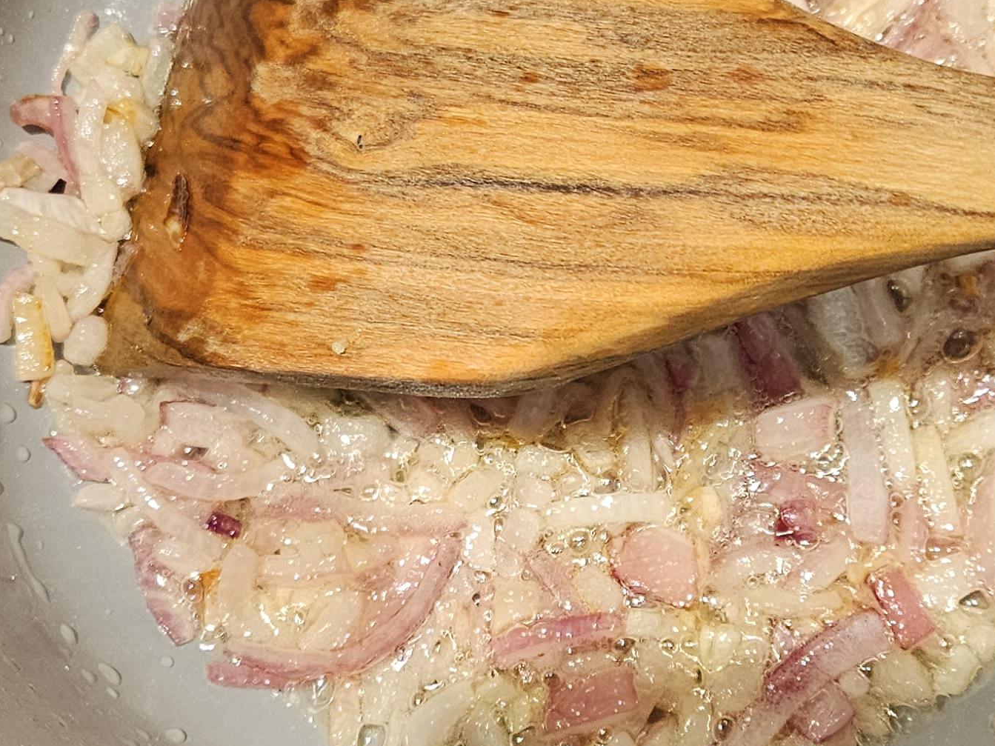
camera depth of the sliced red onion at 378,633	0.32 metres
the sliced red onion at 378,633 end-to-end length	0.04 metres
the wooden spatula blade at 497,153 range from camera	0.29 metres
